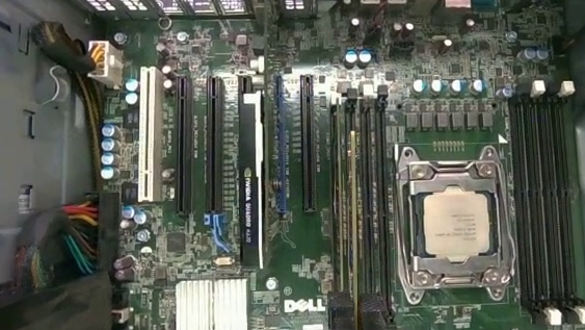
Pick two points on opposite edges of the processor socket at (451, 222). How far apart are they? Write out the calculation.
True size ≈ 7.5 cm
Edges: (396, 225), (508, 219)
Apparent size = √((508 − 396)² + (225 − 219)²) = 112 px
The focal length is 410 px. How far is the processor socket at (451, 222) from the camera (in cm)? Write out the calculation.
Distance = focal length × true size / apparent size = 410 × 7.5 / 112 = 27.5 cm
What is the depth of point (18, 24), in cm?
20.3
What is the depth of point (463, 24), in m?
0.28
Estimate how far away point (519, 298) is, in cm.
27.2
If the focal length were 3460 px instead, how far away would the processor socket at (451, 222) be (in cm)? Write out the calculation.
Distance = focal length × true size / apparent size = 3460 × 7.5 / 112 = 231.7 cm
